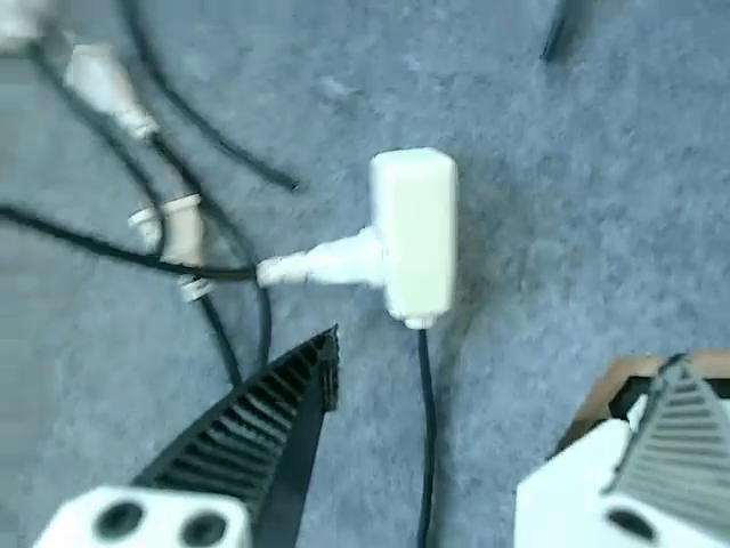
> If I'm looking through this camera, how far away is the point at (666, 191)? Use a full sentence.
The depth of the point at (666, 191) is 159 millimeters.
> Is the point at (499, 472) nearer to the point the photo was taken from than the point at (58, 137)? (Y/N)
Y
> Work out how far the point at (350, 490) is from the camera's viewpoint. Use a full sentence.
Relative to the camera, the point at (350, 490) sits at a depth of 217 millimeters.
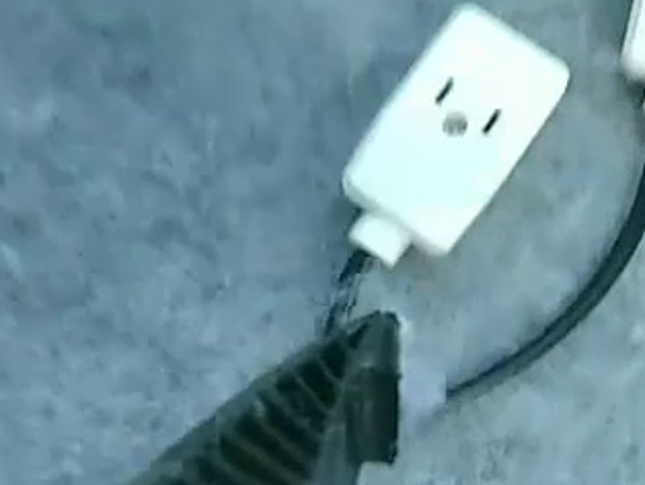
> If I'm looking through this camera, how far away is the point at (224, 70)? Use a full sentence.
The depth of the point at (224, 70) is 229 millimeters.
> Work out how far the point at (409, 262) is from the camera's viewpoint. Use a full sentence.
Relative to the camera, the point at (409, 262) sits at a depth of 218 millimeters.
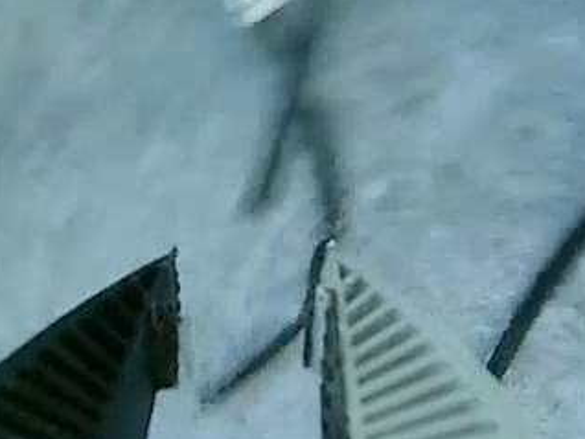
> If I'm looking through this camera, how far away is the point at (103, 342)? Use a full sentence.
The depth of the point at (103, 342) is 110 millimeters.
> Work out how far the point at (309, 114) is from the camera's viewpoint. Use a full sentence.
Relative to the camera, the point at (309, 114) sits at a depth of 199 millimeters.
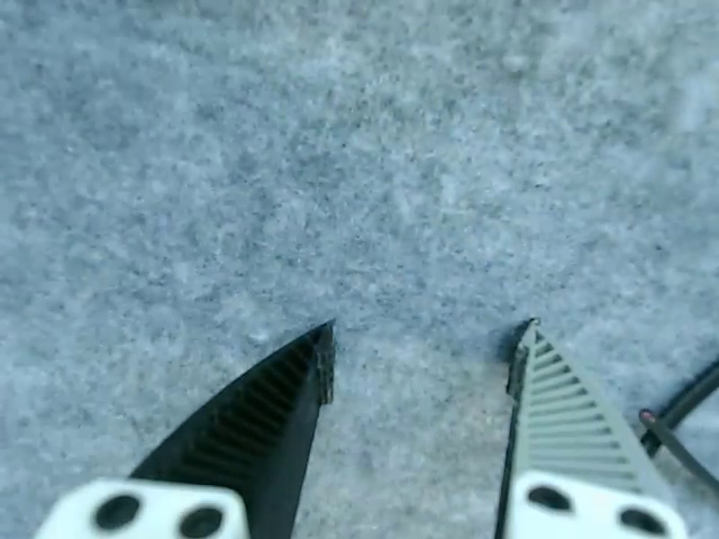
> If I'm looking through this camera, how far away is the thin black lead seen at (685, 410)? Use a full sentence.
The depth of the thin black lead seen at (685, 410) is 132 millimeters.
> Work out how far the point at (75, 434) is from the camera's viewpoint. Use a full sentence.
Relative to the camera, the point at (75, 434) sits at a depth of 148 millimeters.
